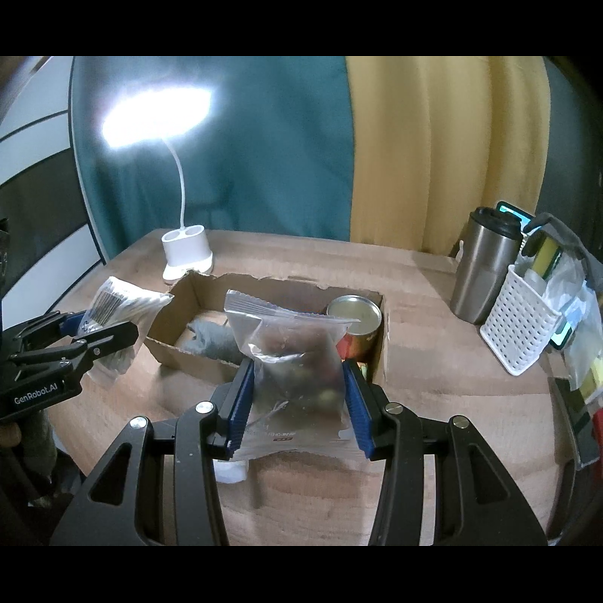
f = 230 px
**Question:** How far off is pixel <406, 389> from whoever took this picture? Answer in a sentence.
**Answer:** Pixel <406, 389> lies at roughly 225 mm from the camera.

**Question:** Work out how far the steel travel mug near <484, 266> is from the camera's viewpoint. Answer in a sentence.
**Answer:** From where the picture was taken, the steel travel mug near <484, 266> is about 235 mm away.

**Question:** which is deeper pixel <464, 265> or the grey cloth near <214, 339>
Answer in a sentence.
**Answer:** Looking at pixel <464, 265> and the grey cloth near <214, 339>, the one further back is pixel <464, 265>.

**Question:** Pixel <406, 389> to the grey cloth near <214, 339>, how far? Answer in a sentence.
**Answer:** Between pixel <406, 389> and the grey cloth near <214, 339>, the distance is 207 mm.

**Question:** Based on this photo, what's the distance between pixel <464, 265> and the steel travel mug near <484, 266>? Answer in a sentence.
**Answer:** Pixel <464, 265> and the steel travel mug near <484, 266> are 38 mm apart.

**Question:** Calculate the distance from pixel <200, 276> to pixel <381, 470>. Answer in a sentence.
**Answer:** The distance of pixel <200, 276> from pixel <381, 470> is about 313 mm.

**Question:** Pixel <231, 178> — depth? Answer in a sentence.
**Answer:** Pixel <231, 178> lies at roughly 460 mm from the camera.

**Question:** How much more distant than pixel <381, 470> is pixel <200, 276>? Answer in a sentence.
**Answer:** In this image, pixel <200, 276> is behind pixel <381, 470> by roughly 135 mm.

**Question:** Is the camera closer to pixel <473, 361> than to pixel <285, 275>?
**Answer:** yes

